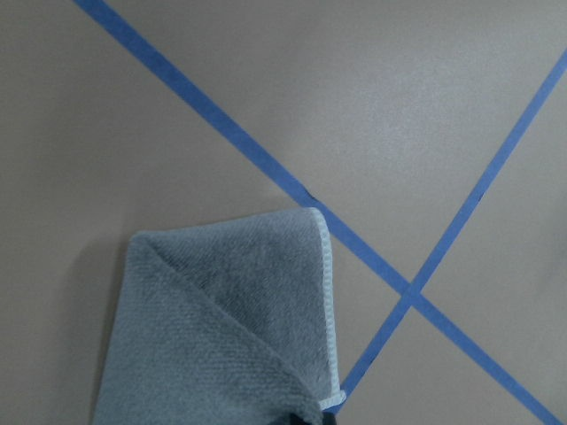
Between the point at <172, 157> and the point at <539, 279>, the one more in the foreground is the point at <172, 157>.
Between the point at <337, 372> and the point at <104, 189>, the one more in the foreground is the point at <104, 189>.
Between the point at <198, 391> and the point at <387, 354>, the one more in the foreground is the point at <198, 391>.
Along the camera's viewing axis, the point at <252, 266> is 22 cm out.
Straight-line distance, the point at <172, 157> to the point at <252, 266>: 7 cm.
